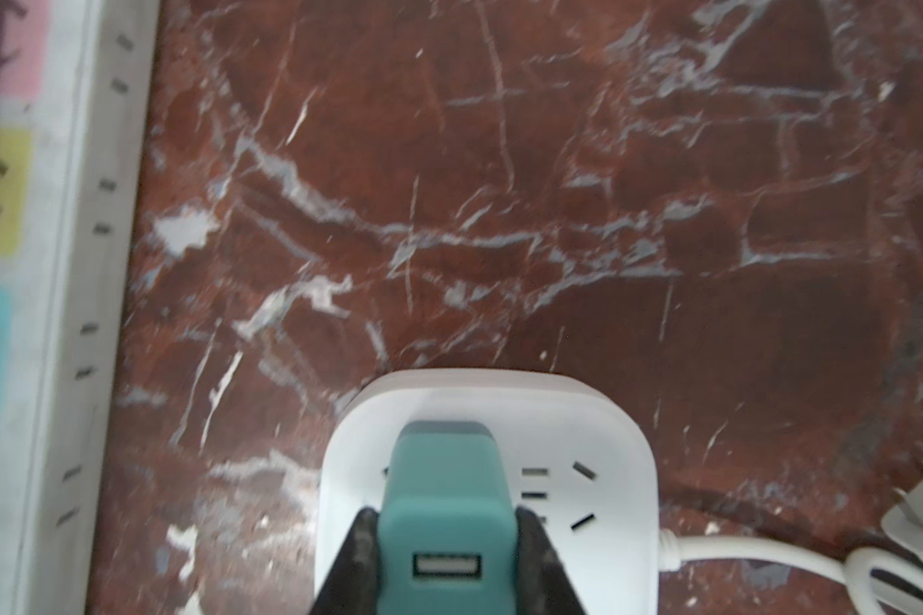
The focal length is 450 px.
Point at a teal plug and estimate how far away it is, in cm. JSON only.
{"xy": [445, 526], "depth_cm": 8.1}
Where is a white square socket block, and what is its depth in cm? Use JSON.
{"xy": [579, 462], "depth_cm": 12.8}
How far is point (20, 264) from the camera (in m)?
0.127
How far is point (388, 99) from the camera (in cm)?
15.9
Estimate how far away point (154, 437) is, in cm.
15.7
